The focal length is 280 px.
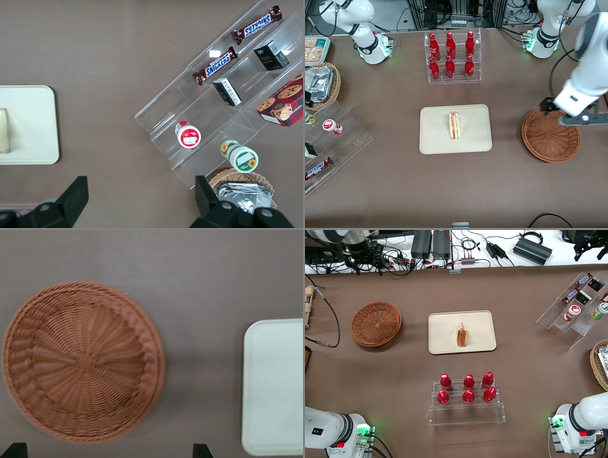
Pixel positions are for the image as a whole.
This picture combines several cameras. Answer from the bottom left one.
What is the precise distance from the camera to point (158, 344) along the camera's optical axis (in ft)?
1.56

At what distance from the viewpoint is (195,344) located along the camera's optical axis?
0.54 m

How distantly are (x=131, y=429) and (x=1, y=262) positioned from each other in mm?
396

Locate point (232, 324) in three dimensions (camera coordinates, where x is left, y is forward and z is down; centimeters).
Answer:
(-15.0, 53.4, -3.6)

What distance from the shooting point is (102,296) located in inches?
18.83

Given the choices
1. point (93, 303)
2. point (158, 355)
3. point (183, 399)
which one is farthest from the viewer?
point (183, 399)

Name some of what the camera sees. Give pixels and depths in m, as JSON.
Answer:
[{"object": "basket", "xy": [85, 361], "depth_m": 0.528}, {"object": "tray", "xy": [282, 390], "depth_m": 0.549}]

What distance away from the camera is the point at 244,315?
0.53 meters

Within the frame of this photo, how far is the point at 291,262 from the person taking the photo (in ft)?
1.71

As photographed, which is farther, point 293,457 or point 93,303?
point 293,457

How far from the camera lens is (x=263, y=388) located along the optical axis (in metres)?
0.55

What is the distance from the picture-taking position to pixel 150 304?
0.53m

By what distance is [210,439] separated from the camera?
1.850ft

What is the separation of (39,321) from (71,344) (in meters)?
0.07

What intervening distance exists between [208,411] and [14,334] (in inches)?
15.50

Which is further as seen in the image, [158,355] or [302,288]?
[302,288]

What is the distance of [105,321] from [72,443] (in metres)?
0.27

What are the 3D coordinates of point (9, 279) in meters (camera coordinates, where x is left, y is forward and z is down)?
(0.271, 0.522, -0.123)
